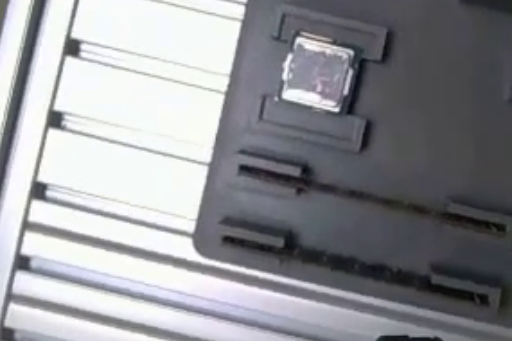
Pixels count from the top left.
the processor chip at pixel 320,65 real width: 3.5 cm
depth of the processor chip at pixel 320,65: 35.7 cm
